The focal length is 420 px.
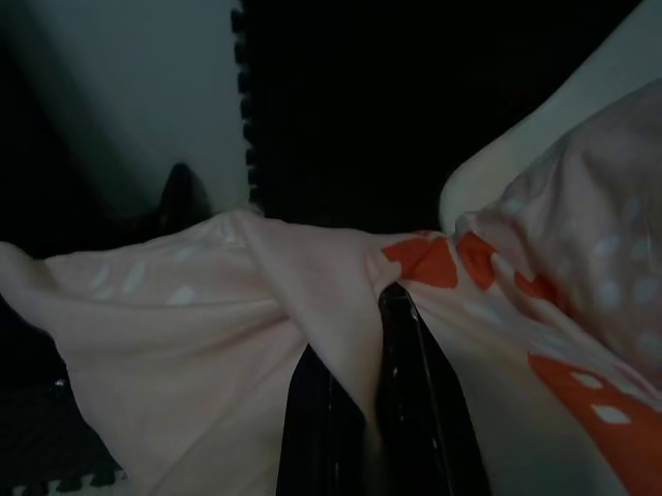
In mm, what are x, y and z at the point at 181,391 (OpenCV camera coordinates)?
(-46, 44, 127)

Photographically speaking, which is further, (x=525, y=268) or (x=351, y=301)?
(x=525, y=268)

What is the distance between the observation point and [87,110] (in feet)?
2.677

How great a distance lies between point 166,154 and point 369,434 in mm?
892

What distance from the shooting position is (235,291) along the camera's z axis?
13.0 cm

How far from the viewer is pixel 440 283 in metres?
0.134

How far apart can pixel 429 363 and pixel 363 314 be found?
1.7cm

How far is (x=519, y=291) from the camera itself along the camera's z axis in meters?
0.152

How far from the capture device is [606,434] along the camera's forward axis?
0.332 feet

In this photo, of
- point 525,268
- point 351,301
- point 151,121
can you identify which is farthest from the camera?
point 151,121

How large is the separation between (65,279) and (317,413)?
13.6 cm

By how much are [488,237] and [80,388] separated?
0.565ft

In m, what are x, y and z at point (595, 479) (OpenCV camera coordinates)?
(0.056, 0.050, 0.090)

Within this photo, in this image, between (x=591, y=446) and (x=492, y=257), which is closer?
(x=591, y=446)

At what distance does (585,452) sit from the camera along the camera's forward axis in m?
0.096

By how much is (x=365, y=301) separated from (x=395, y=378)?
0.021m

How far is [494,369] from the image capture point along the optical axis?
4.33 inches

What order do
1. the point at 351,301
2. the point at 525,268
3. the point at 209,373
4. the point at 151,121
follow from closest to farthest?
the point at 351,301
the point at 209,373
the point at 525,268
the point at 151,121

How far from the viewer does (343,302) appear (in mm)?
89

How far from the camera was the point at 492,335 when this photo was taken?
120 mm

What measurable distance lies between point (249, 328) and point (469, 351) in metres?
0.062

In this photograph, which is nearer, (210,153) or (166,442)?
(166,442)

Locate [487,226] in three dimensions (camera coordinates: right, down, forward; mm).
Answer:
(72, -9, 198)
